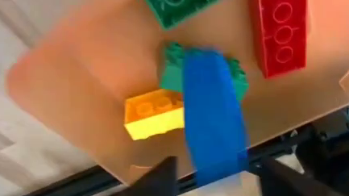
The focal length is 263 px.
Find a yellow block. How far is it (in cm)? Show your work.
Position in the image: (153, 113)
Edge pixels: (148, 93), (160, 134)
Span in the image = sqrt((160 - 148)**2 + (134 - 93)**2) = 43 px
Real span ~ 3.5 cm
Distance from the camera = focal length * real span / span in the image = 263 * 3.5 / 43 = 21.4 cm
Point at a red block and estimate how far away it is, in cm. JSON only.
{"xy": [284, 26], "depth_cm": 16.7}
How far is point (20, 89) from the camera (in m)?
0.135
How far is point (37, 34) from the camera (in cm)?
17.6
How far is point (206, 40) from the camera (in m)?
0.197
